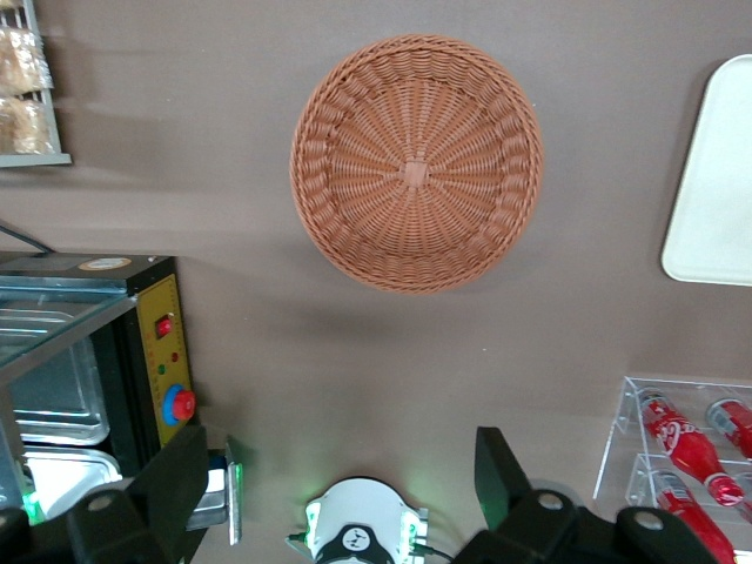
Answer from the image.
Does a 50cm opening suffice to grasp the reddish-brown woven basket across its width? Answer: Yes
